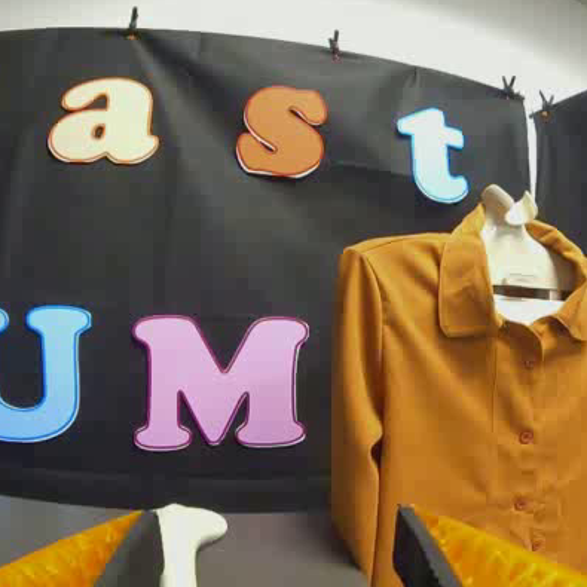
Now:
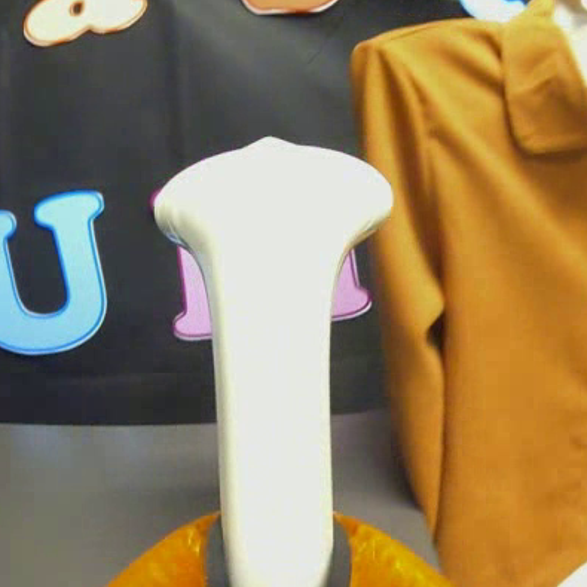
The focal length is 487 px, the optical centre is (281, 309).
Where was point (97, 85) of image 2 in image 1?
[102, 211]
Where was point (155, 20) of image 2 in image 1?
[162, 160]
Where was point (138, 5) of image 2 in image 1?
[151, 143]
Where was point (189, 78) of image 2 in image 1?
[182, 222]
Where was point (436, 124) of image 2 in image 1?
[390, 315]
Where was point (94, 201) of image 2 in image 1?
[83, 318]
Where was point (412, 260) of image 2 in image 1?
[364, 401]
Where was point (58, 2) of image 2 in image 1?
[83, 120]
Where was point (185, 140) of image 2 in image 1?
[168, 279]
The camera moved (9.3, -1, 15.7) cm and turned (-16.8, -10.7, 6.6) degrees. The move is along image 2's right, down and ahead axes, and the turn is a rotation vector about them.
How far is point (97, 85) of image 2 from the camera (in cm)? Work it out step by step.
In image 1: (102, 211)
Lens distortion: too large to triangulate
Depth ≈ 73.9 cm
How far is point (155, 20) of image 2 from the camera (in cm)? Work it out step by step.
In image 1: (162, 160)
Lens distortion: too large to triangulate
Depth ≈ 71.6 cm
